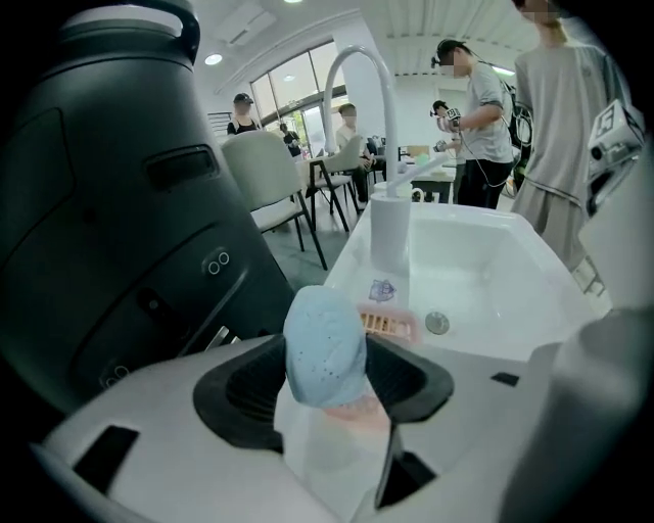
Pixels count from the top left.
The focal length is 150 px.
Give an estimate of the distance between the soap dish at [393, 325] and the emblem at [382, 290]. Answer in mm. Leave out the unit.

56

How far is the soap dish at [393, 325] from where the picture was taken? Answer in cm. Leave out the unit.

16.0

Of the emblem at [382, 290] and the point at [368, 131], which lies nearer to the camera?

emblem at [382, 290]

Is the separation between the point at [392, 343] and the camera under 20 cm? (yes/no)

yes

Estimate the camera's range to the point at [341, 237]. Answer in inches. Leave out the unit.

53.3

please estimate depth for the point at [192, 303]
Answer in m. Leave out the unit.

0.182

